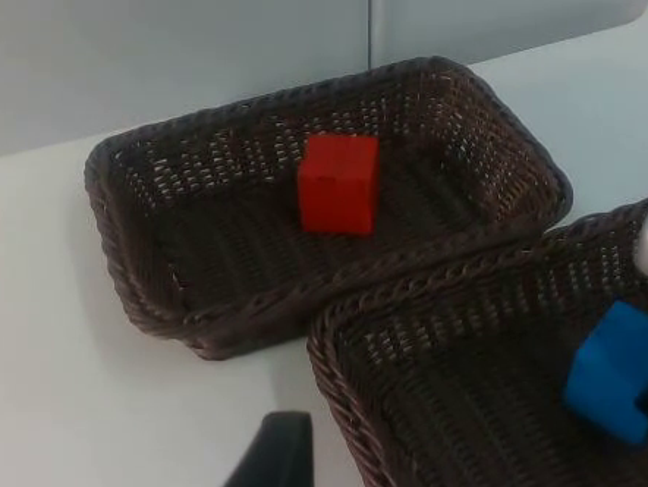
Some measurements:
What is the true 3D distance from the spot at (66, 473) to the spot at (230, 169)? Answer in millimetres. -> 236 mm
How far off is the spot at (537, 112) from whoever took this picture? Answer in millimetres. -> 732 mm
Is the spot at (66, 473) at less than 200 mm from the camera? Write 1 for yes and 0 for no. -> 0
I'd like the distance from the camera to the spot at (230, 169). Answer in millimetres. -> 644 mm
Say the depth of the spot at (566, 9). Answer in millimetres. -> 814 mm
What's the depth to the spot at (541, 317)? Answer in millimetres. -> 563 mm
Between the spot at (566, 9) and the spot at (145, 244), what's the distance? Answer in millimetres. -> 458 mm
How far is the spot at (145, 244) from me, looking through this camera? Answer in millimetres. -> 588 mm
